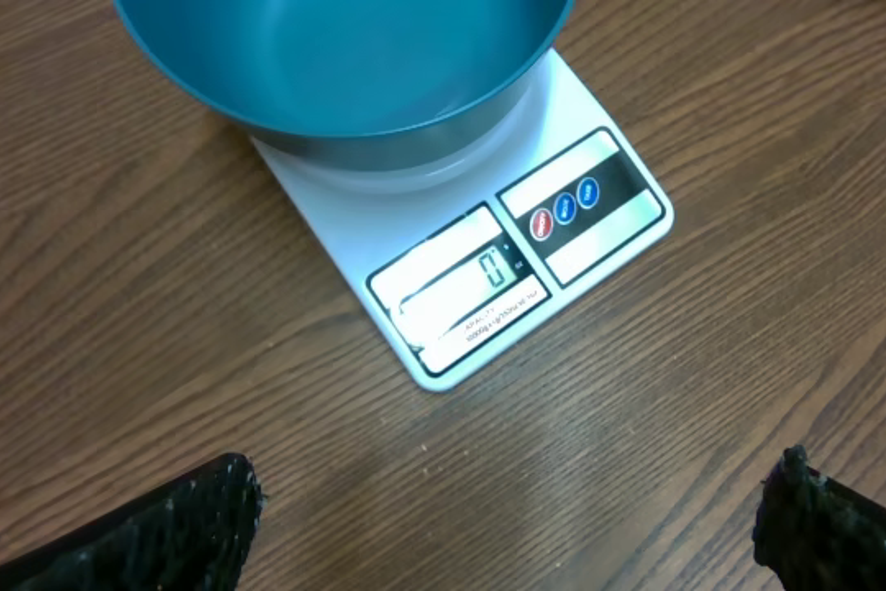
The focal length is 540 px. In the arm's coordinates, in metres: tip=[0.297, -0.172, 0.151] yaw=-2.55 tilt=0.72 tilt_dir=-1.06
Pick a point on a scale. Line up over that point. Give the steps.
Scale: at (471, 238)
Spot straight below the gripper: (494, 456)
Offset right in the image ≈ -0.014 m
Offset up in the image ≈ 0.098 m
Image right, in the arm's axes = (cos(yaw), sin(yaw)) = (cos(-2.55), sin(-2.55)) = (-0.830, -0.558)
Image up, in the arm's axes = (-sin(yaw), cos(yaw)) = (0.558, -0.830)
Move = offset right * image right + offset up * image up = -0.014 * (-0.830, -0.558) + 0.098 * (0.558, -0.830) = (0.066, -0.074) m
New position = tip + move = (0.297, -0.172) + (0.066, -0.074) = (0.363, -0.246) m
Length of the move = sqrt(0.066^2 + (-0.074)^2) = 0.099 m
Lined up to begin with (within 0.02 m)? 0.099 >= 0.02, so no
